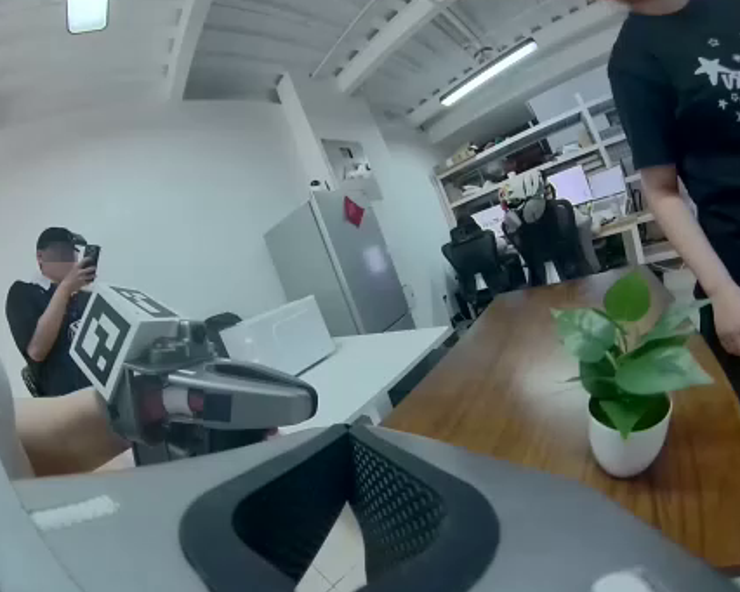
**Question:** Estimate the camera's range to the spot at pixel (110, 351).
**Answer:** around 11 cm

**Question:** Depth reading at the spot at pixel (384, 193)?
**Answer:** around 230 cm

**Question:** Which one is deeper in the image, the spot at pixel (471, 381) or the spot at pixel (395, 80)?
**Answer:** the spot at pixel (395, 80)

**Question:** From where this photo was taken, how far away is the spot at pixel (129, 283)?
**Answer:** around 110 cm

**Question:** The spot at pixel (320, 296) closer than 70 cm to the lens? Write 1 for yes and 0 for no.
**Answer:** 0

**Question:** From the camera, how far is the spot at pixel (299, 266)?
**Answer:** around 150 cm

**Question:** What's the length of the vector from the spot at pixel (471, 381) to the spot at pixel (384, 193)?
**Answer:** around 207 cm

